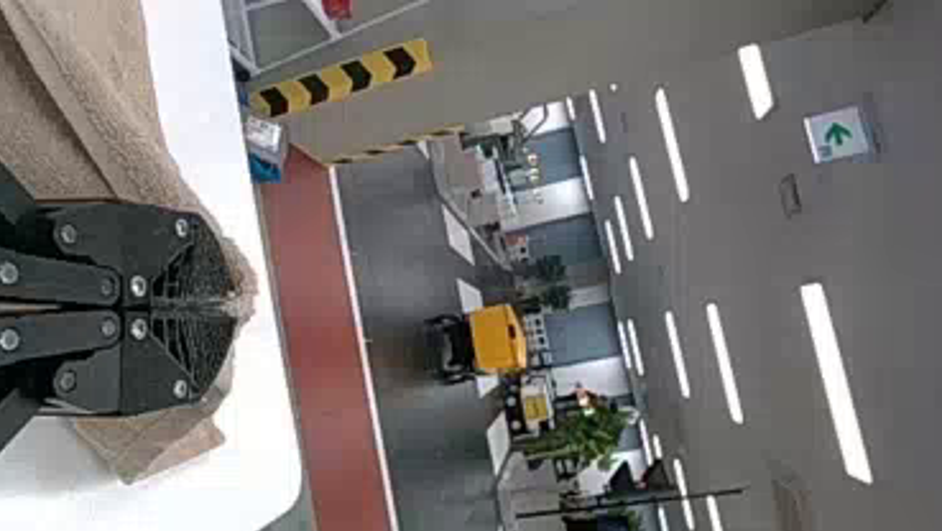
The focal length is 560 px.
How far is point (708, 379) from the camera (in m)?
6.576
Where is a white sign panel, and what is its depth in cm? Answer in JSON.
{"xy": [815, 146], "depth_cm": 261.0}
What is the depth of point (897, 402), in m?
2.846
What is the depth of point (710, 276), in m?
5.695
